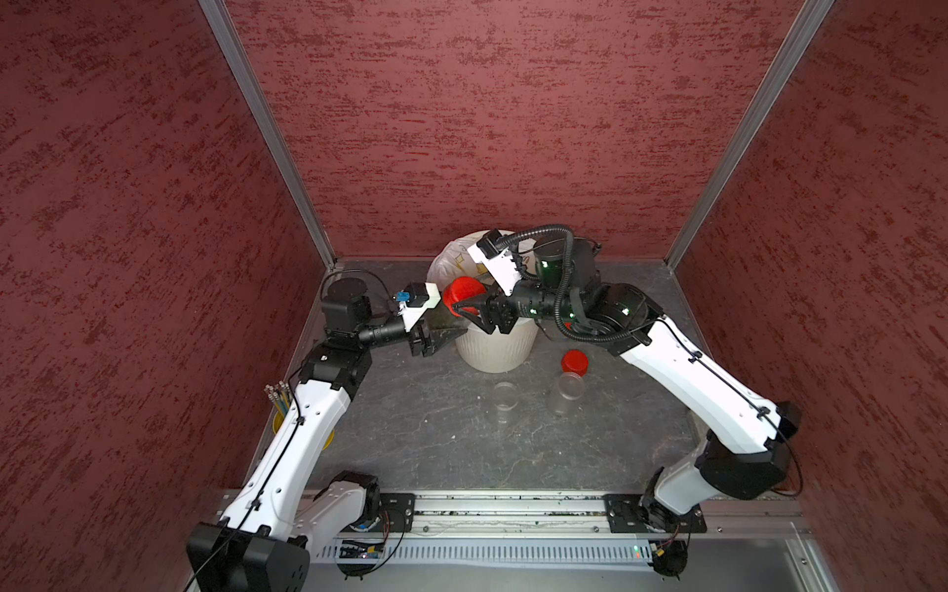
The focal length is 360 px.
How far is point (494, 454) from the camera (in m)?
0.84
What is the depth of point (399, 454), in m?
0.83
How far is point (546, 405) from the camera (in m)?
0.91
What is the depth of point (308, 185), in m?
1.05
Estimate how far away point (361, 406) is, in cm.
90.9
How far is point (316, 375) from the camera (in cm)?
50.5
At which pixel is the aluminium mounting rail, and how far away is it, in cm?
(439, 513), 76.7 cm
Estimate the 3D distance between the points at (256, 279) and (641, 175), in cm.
105.9
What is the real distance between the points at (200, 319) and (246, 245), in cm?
21.5
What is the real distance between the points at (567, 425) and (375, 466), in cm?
46.5
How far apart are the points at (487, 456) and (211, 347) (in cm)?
63.6
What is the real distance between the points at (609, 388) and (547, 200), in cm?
56.9
